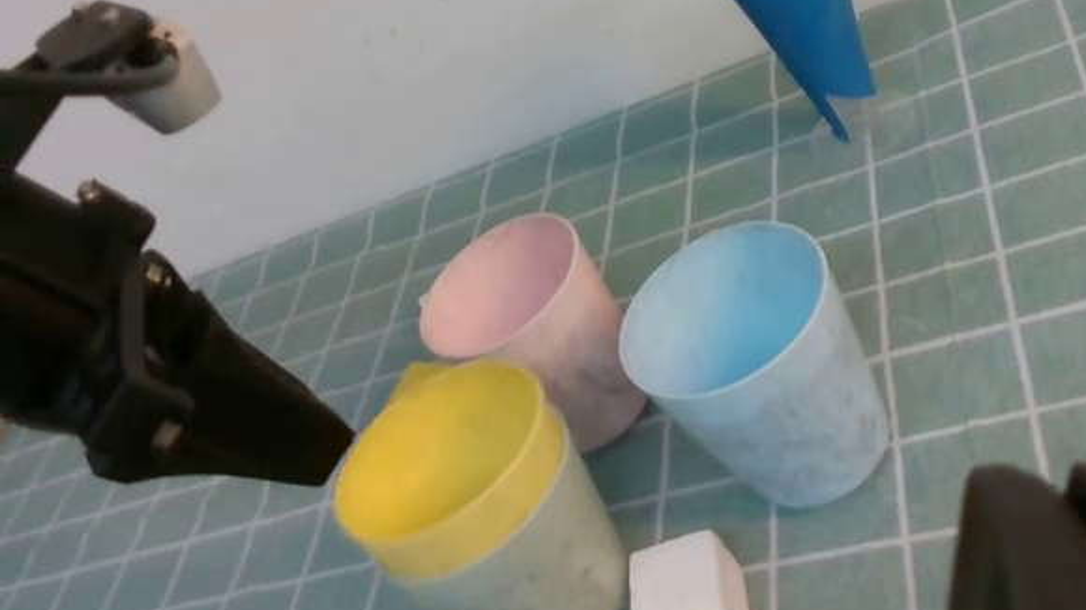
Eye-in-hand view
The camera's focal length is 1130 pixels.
### How long is the light blue cup at (738, 339) at its longest point? Use cm. Digits only.
10.2

### Tell me which of the light blue cup at (738, 339) and the pink cup at (521, 298) is more distant from the lens.
pink cup

### How wide does the hand have to open to take the light blue cup at (738, 339)? Use cm. Digits only.
7.1

### Range to the yellow cup at (446, 472)? Use cm. Digits only.
40.8

### The yellow cup at (446, 472) — how wide is it in reality? Use cm. Digits only.
7.8

